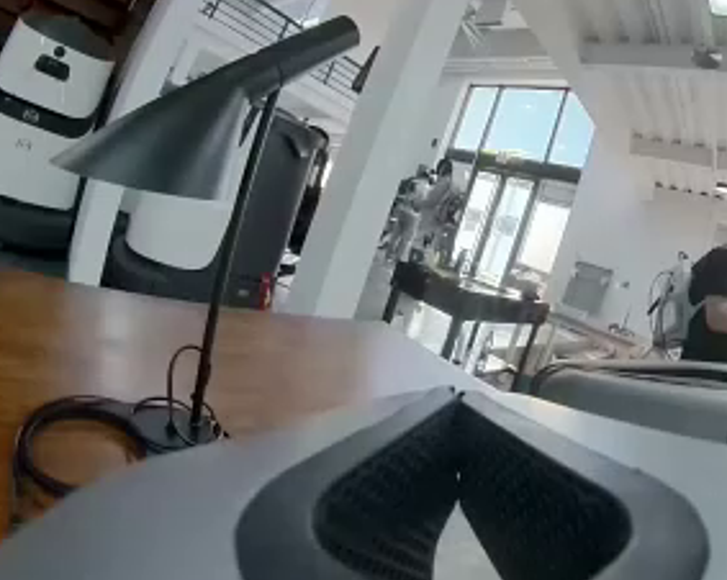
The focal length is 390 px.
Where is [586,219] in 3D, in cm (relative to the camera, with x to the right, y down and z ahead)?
(354.0, -103.8, 542.6)

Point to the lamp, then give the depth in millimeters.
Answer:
(211, 132), 329 millimeters

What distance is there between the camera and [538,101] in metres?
5.82

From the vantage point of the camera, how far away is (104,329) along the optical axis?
634 millimetres

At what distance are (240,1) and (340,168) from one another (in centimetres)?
657.8

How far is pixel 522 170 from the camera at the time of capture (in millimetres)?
6047

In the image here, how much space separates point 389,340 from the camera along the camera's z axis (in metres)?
1.13

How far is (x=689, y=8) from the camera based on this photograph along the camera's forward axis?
4.625ft

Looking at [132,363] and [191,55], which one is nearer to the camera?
[132,363]

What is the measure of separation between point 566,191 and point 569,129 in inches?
43.59

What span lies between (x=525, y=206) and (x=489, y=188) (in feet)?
2.72

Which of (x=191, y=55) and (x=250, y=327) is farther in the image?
(x=191, y=55)

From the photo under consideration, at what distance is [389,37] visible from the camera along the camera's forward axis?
147.7cm

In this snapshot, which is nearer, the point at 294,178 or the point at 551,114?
the point at 294,178

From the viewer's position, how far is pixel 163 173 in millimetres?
309

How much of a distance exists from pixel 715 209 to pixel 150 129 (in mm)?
6396

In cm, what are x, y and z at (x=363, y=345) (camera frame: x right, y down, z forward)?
(-0.1, 14.3, 103.0)

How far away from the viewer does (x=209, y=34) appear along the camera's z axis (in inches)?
221.69
